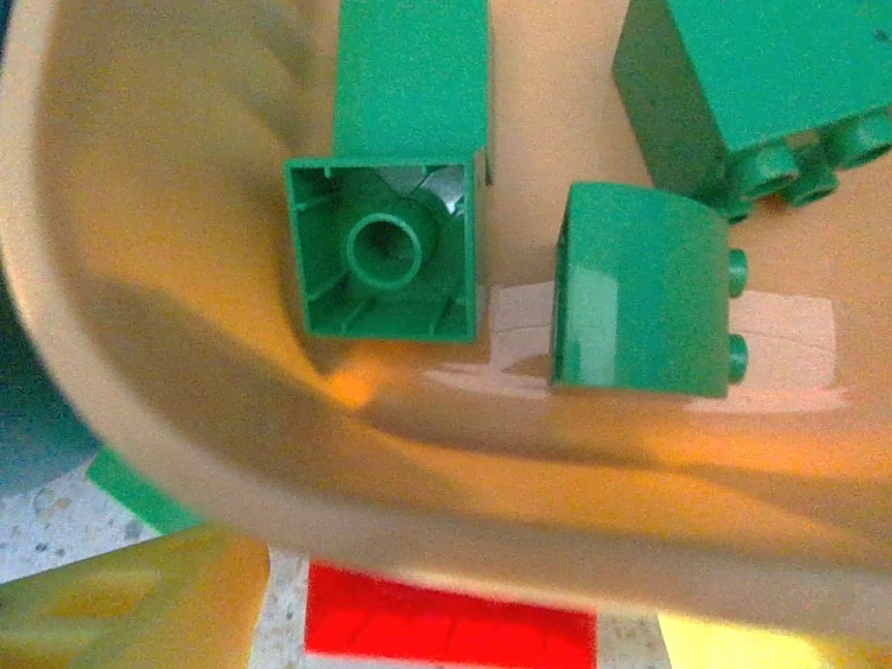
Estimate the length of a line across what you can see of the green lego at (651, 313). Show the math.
Physical span ≈ 3.1 cm
Opposite edges: (645, 389), (661, 191)
Apparent span = √((661 - 645)² + (389 - 191)²) = 199 px
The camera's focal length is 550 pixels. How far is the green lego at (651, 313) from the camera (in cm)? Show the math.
Depth = focal length × physical span / apparent span = 550 × 3.1 / 199 = 8.6 cm
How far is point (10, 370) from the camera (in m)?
0.075
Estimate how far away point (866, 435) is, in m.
0.097
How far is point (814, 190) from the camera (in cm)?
9.6
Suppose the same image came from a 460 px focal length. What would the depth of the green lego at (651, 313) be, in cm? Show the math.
Depth = focal length × physical span / apparent span = 460 × 3.1 / 199 = 7.2 cm
